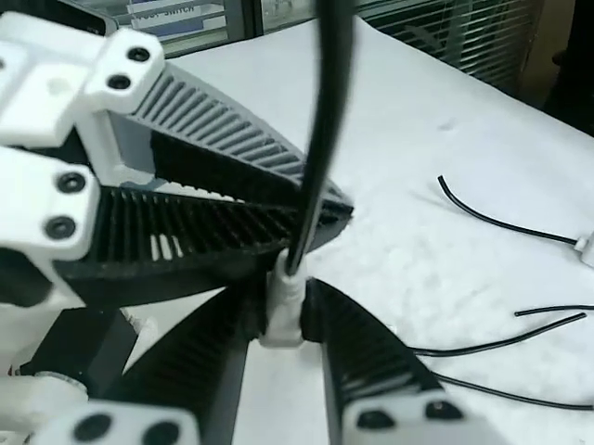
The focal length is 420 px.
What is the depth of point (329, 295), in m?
0.122
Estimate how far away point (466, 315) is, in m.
0.317
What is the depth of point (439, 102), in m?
0.546
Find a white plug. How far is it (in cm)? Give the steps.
Pixel: (281, 321)
Edge pixels: (266, 297), (303, 301)
Apparent size = sqrt((303 - 266)^2 + (301 - 297)^2) = 37 px
Real size: about 1.1 cm
Depth = focal length * real size / apparent size = 420 * 1.1 / 37 = 12.5 cm
